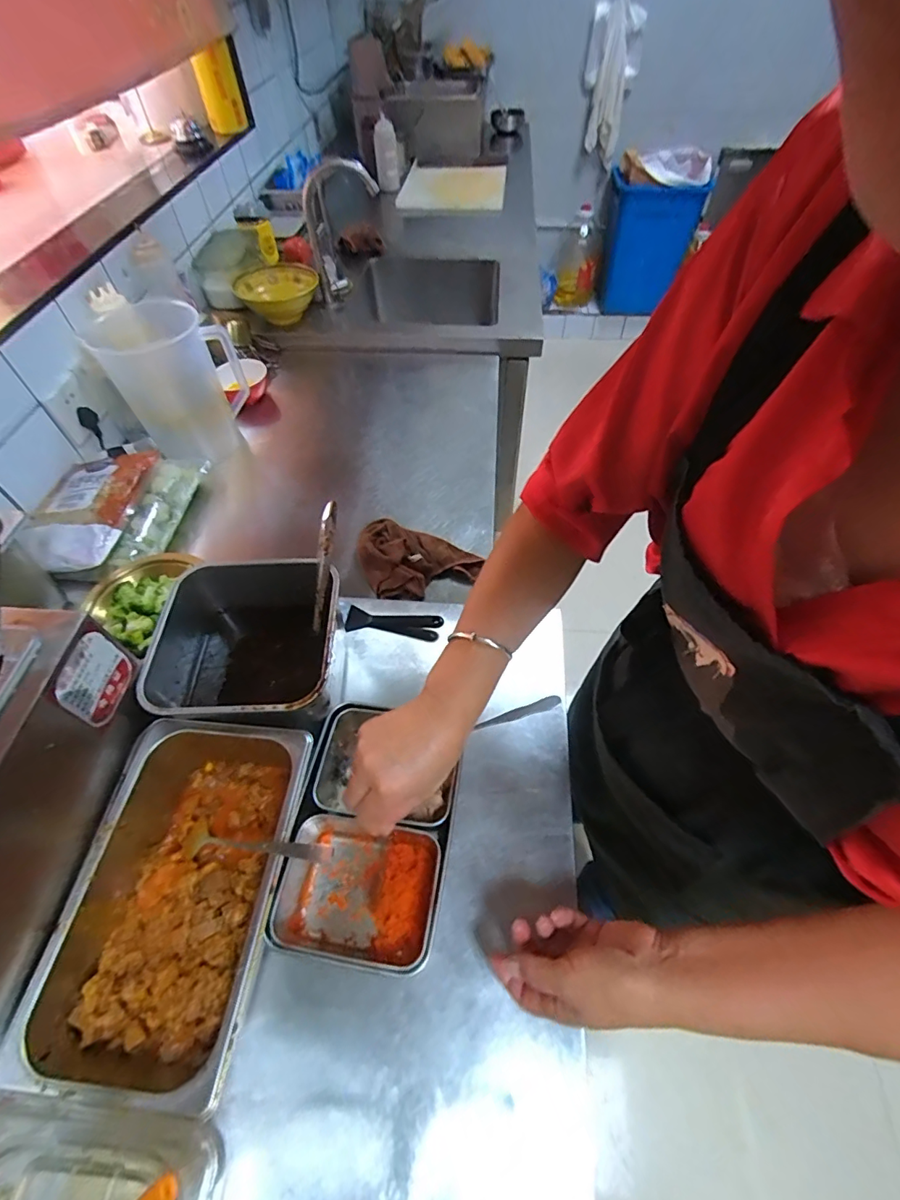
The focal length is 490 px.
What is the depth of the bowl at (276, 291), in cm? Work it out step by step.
Endpoints: (233, 288), (318, 288)
Physical span ≈ 19.5 cm
Span in the image = 318 - 233 = 85 px
Distance from the camera = focal length * physical span / span in the image = 490 * 19.5 / 85 = 112.4 cm
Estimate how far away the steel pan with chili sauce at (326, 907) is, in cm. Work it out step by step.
Endpoints: (280, 881), (437, 907)
Physical span ≈ 14.7 cm
Span in the image = sqrt((437 - 280)^2 + (907 - 881)^2) = 159 px
Distance from the camera = focal length * physical span / span in the image = 490 * 14.7 / 159 = 45.3 cm
